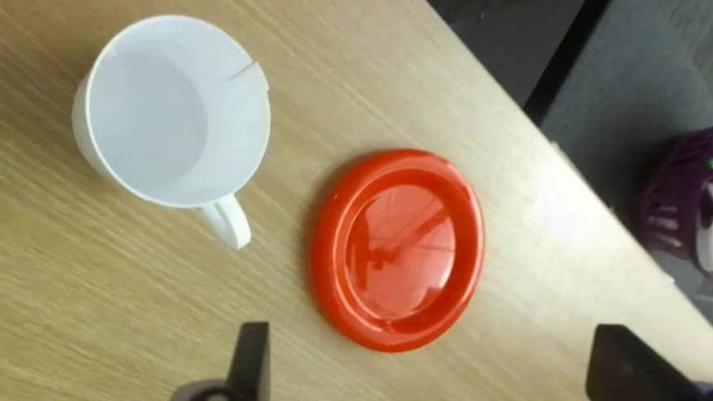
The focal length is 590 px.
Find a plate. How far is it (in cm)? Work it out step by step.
Position in the image: (400, 251)
Endpoints: (396, 149), (396, 352)
Span in the image = 352 − 149 = 203 px
Actual span ≈ 13.0 cm
Depth = focal length × actual span ÷ span in the image = 590 × 13.0 ÷ 203 = 37.8 cm
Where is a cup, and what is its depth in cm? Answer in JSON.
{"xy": [172, 117], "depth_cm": 29.8}
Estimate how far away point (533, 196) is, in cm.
44.2
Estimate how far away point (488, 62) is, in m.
0.80
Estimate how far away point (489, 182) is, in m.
0.42
